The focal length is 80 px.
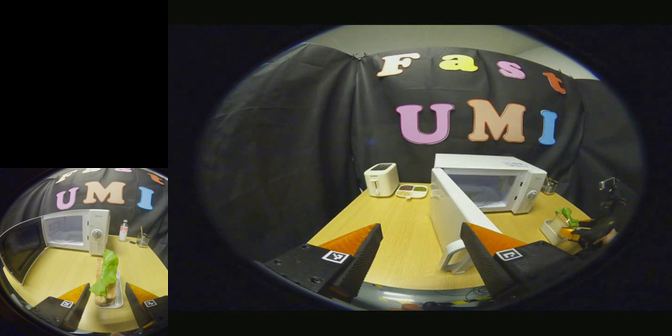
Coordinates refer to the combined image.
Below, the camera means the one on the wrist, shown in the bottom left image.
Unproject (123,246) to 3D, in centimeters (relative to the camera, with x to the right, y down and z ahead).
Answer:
(27.3, -4.6, 47.5)

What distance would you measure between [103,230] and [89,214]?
0.10 meters

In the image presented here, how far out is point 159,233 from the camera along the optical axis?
1.514 ft

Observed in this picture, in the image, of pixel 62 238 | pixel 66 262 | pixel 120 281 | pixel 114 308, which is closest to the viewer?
pixel 114 308

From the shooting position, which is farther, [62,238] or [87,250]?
[62,238]

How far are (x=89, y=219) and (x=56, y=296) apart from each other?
1.168 feet

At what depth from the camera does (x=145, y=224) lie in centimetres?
48.0

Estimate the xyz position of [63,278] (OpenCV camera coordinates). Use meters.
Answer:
(-0.091, 0.117, 0.279)

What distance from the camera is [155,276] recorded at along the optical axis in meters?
0.21

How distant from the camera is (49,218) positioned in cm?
36.8

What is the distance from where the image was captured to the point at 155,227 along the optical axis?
0.45 meters

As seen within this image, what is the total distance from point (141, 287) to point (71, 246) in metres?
0.42

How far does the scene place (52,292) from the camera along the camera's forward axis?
0.22m

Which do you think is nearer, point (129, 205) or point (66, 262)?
point (66, 262)

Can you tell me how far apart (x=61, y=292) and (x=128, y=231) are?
0.73m

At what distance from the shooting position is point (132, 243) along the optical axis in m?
0.51

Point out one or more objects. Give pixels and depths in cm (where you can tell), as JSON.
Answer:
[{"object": "bottle", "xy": [123, 230], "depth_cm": 48.8}, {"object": "microwave", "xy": [97, 230], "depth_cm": 30.2}, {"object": "counter", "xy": [63, 273], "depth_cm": 30.5}, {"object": "tray", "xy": [119, 298], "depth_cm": 17.0}, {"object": "food", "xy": [107, 273]}]

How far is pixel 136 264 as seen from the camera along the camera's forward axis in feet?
1.00
